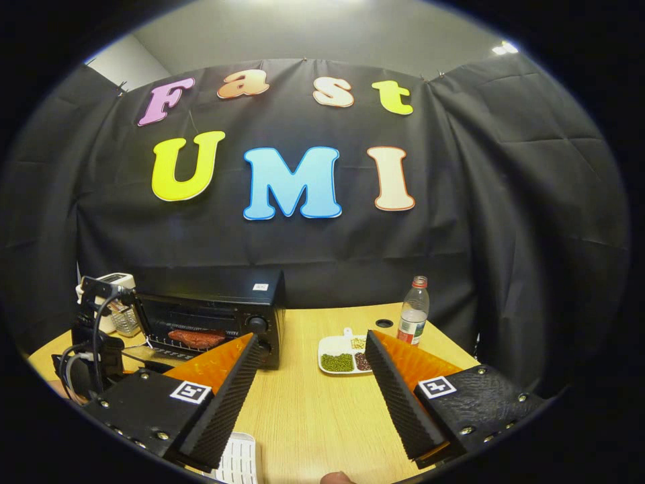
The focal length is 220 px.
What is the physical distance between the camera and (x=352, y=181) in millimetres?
697

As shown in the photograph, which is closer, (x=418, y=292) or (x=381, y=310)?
(x=418, y=292)

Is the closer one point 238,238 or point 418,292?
point 418,292

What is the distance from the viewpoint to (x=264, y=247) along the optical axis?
678mm

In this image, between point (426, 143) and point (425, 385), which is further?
point (426, 143)

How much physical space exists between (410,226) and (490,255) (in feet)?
1.127

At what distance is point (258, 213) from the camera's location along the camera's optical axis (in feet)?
2.193

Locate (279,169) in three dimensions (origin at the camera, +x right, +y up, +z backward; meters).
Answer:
(-0.137, 0.274, -0.666)

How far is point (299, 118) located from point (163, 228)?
0.678 meters

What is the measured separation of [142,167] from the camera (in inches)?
23.49

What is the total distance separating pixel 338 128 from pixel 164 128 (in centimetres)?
71.6

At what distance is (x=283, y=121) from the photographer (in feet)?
2.162

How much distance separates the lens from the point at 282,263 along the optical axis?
68.6 centimetres

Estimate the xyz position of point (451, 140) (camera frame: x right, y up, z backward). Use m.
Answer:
(0.579, 0.507, -0.734)

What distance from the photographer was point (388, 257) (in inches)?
28.30

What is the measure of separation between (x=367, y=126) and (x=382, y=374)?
0.847m

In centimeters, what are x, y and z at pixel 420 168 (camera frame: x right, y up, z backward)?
(37.9, 31.7, -72.1)

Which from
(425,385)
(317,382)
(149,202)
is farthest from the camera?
(149,202)

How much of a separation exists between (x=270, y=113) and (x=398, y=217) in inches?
24.98

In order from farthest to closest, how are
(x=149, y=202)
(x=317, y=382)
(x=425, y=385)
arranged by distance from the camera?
1. (x=149, y=202)
2. (x=317, y=382)
3. (x=425, y=385)

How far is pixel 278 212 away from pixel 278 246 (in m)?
0.123

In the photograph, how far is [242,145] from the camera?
649 millimetres

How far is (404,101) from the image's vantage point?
2.371ft
